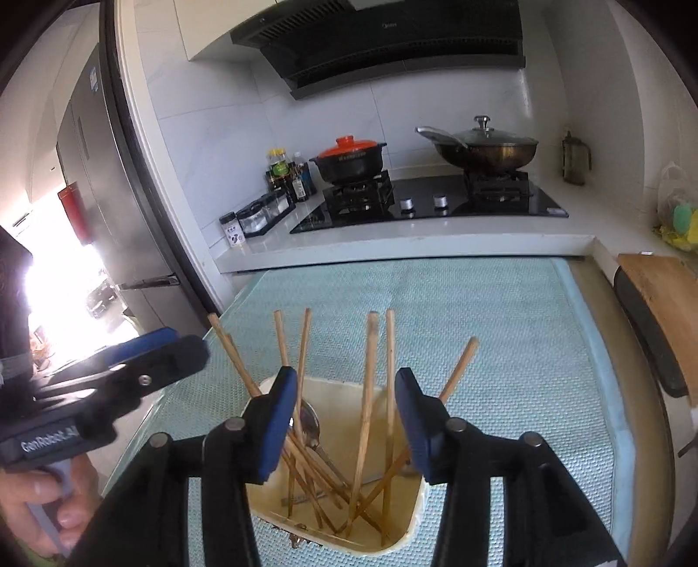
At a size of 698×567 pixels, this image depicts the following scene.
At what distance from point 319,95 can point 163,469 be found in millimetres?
1185

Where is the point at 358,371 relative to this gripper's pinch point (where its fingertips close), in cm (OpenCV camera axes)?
(1.9, 6.5, 24.8)

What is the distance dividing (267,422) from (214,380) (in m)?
0.419

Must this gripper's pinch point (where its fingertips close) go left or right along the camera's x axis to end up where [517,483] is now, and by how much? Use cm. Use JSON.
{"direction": "right", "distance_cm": 5.3}

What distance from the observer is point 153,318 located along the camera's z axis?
45.10 inches

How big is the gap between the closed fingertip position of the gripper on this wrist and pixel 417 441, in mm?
55

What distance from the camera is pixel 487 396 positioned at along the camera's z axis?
0.283 m

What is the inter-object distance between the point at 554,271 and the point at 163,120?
105.7cm

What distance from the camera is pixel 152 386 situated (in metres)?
0.089

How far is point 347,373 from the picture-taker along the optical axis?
0.379m

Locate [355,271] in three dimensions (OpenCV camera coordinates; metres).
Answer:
(0.023, -0.067, 0.587)

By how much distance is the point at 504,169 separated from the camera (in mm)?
545

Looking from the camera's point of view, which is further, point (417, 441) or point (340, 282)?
point (340, 282)

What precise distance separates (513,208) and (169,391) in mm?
870

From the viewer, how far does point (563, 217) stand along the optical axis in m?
0.449

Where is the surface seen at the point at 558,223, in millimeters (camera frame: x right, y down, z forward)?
(479, -176, 440)

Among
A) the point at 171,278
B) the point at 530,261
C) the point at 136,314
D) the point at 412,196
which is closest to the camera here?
the point at 530,261

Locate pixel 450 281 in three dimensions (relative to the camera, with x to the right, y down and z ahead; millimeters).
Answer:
(199, -39, 477)

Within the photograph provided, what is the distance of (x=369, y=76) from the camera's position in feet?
2.282

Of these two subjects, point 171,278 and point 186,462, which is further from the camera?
point 171,278

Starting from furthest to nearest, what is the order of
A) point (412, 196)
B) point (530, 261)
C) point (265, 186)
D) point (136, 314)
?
1. point (136, 314)
2. point (265, 186)
3. point (412, 196)
4. point (530, 261)

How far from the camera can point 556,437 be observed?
0.204 metres

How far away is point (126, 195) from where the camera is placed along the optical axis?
25.17 inches

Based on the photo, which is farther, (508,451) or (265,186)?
(265,186)

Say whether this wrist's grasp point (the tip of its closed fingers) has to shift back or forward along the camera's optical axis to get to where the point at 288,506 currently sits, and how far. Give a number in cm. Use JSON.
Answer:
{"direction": "forward", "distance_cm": 9.9}

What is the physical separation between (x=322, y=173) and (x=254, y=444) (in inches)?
33.09

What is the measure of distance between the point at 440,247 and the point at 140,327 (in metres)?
1.859
